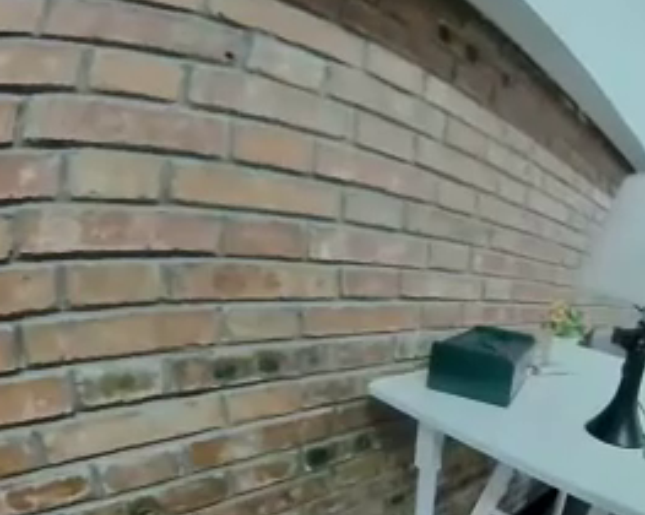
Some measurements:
Q1. I need to know which is nearer the camera, the point at (x=474, y=312) or the point at (x=398, y=187).
A1. the point at (x=398, y=187)

Q2. how far the point at (x=540, y=170) from the point at (x=437, y=153)
(in centimetres)
A2. Straight line: 36.7 cm.

Q3. What is the distance between the camera and the point at (x=153, y=423), in centimetres?
A3. Estimated at 48.9 cm.

